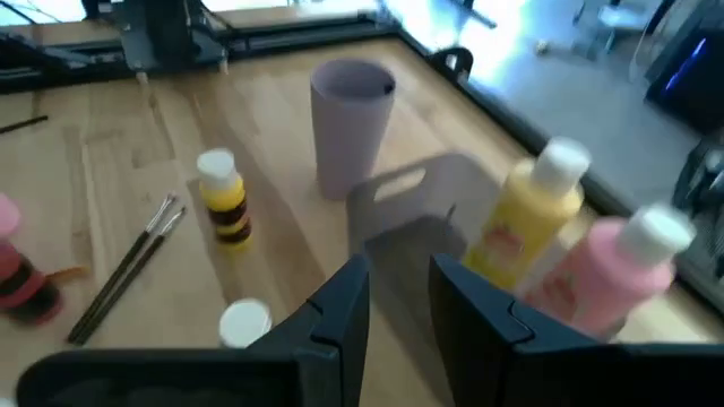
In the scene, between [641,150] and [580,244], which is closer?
[580,244]

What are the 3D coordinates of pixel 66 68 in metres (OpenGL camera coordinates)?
(-0.377, 0.167, -0.449)

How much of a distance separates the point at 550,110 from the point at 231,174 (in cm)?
236.7

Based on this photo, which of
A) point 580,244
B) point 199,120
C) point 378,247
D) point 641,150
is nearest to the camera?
point 580,244

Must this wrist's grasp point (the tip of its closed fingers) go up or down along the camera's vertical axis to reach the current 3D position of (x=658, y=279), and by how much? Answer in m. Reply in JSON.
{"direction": "down", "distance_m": 0.025}

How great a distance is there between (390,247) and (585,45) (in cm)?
334.6

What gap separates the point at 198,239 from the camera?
344 millimetres

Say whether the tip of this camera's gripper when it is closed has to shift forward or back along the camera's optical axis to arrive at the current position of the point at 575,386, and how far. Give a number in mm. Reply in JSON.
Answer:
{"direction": "back", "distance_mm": 67}

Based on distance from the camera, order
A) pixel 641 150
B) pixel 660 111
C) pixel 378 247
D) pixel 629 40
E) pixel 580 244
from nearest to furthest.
1. pixel 580 244
2. pixel 378 247
3. pixel 641 150
4. pixel 660 111
5. pixel 629 40

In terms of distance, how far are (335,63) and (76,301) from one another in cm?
29.6

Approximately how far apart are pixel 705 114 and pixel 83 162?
3040 mm

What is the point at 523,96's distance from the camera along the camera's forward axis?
229.9cm

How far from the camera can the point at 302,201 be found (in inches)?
15.34

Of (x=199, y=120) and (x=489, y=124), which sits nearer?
(x=199, y=120)

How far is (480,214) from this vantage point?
370mm

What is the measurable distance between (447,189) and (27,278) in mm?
343

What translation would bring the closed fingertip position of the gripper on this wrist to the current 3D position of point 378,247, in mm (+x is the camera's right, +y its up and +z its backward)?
(-2, -25, -254)

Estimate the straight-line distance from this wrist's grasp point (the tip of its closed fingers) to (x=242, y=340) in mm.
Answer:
127

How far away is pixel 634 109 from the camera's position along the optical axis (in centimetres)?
237.9

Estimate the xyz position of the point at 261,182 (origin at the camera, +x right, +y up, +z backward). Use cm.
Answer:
(-11.8, 2.2, -40.0)

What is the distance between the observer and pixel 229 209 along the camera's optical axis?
297 millimetres

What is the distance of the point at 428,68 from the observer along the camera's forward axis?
614 millimetres

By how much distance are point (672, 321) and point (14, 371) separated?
55.2cm

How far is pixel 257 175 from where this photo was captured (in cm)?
40.5

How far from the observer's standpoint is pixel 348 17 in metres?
0.658

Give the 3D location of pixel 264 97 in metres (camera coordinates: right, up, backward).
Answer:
(-0.145, 0.144, -0.500)

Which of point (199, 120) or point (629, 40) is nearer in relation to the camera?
point (199, 120)
